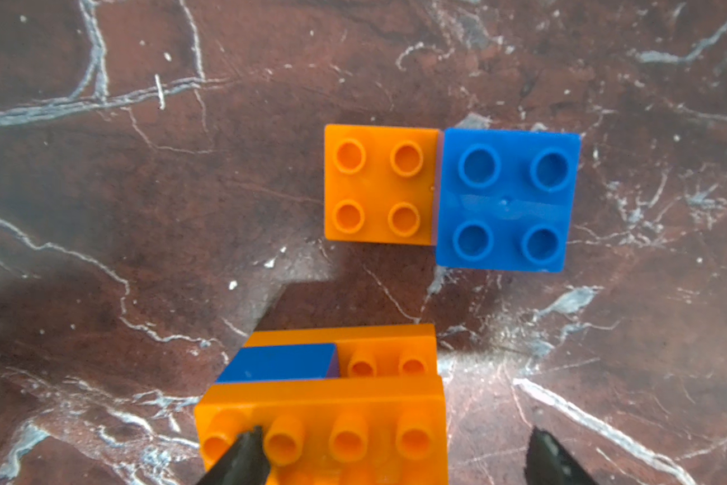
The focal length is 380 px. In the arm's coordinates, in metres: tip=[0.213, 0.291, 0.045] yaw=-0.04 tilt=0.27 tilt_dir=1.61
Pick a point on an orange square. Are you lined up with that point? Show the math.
Orange square: pixel (377, 160)
Going straight down, the gripper lands at: (395, 450)
Error right in the picture: about -0.007 m
Error up in the picture: about 0.067 m
Picture right, in the arm's axes = (cos(yaw), sin(yaw)) = (cos(-0.04), sin(-0.04)) = (0.999, -0.040)
Picture up, in the arm's axes = (-sin(yaw), cos(yaw)) = (0.040, 0.999)
Move = error right * picture right + error up * picture up = -0.007 * (0.999, -0.040) + 0.067 * (0.040, 0.999) = (-0.004, 0.067) m
Goal = tip + move = (0.213, 0.291) + (-0.004, 0.067) = (0.209, 0.358) m
Length of the move = sqrt((-0.004)^2 + 0.067^2) = 0.067 m
Lined up (within 0.02 m)? 0.067 >= 0.02, so no
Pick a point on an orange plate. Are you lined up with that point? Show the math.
Orange plate: pixel (355, 435)
Going straight down, the gripper lands at: (395, 450)
Error right in the picture: about -0.010 m
Error up in the picture: about 0.005 m
Picture right, in the arm's axes = (cos(yaw), sin(yaw)) = (cos(-0.04), sin(-0.04)) = (0.999, -0.040)
Picture up, in the arm's axes = (-sin(yaw), cos(yaw)) = (0.040, 0.999)
Move = error right * picture right + error up * picture up = -0.010 * (0.999, -0.040) + 0.005 * (0.040, 0.999) = (-0.010, 0.005) m
Goal = tip + move = (0.213, 0.291) + (-0.010, 0.005) = (0.203, 0.296) m
Length of the move = sqrt((-0.010)^2 + 0.005^2) = 0.011 m
Lined up (within 0.02 m)? 0.011 < 0.02, so yes
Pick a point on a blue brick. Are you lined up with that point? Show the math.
Blue brick: pixel (508, 174)
Going straight down, the gripper lands at: (395, 450)
Error right in the picture: about 0.025 m
Error up in the picture: about 0.064 m
Picture right, in the arm's axes = (cos(yaw), sin(yaw)) = (cos(-0.04), sin(-0.04)) = (0.999, -0.040)
Picture up, in the arm's axes = (-sin(yaw), cos(yaw)) = (0.040, 0.999)
Move = error right * picture right + error up * picture up = 0.025 * (0.999, -0.040) + 0.064 * (0.040, 0.999) = (0.028, 0.063) m
Goal = tip + move = (0.213, 0.291) + (0.028, 0.063) = (0.241, 0.354) m
Length of the move = sqrt(0.028^2 + 0.063^2) = 0.069 m
Lined up (within 0.02 m)? 0.069 >= 0.02, so no
